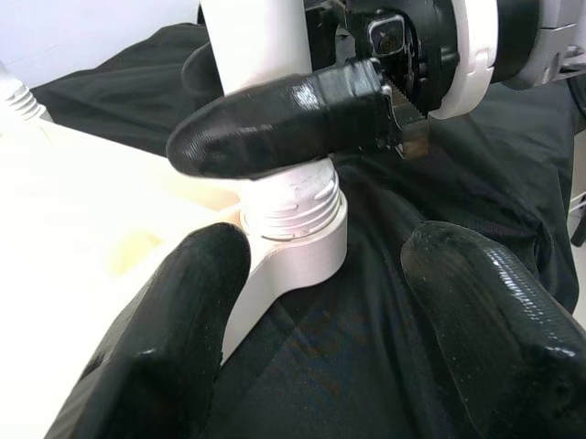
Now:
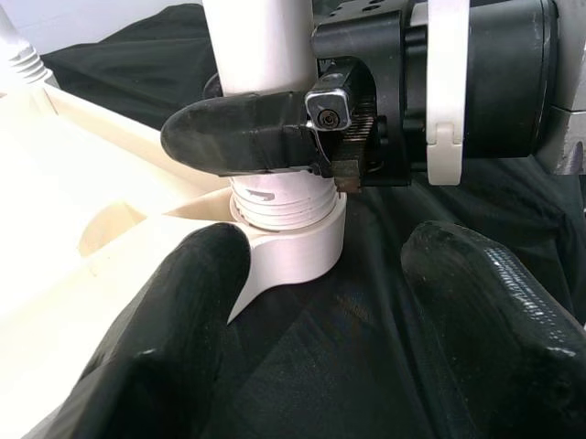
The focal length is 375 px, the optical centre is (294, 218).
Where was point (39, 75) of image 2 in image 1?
[34, 111]
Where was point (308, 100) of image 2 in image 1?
moved
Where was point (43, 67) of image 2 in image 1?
[36, 103]
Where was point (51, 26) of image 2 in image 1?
[49, 57]
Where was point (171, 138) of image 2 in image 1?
moved
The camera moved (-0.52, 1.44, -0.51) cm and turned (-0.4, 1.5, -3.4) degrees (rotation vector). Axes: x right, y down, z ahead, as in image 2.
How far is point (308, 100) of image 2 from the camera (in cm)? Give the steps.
Match in image 1: it moved, so can't triangulate
Depth ≈ 10.2 cm
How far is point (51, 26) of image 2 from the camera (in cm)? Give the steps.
Match in image 1: (49, 57)
Lens distortion: small
Corrected for the turn = (49, 57) rotated by (0.4, -1.5, 3.4) degrees = (44, 36)
Disparity in y = 36 − 26 = 10 px
Pixels from centre = 36 − 218 = -182 px
Depth = (focal length × move down − pixels from centre × move ahead) / disparity = (375 × 1.44 − (-182) × (-0.51)) / 10 = (540 − 92.82) / 10 = 447.18 / 10 = 44.7 cm
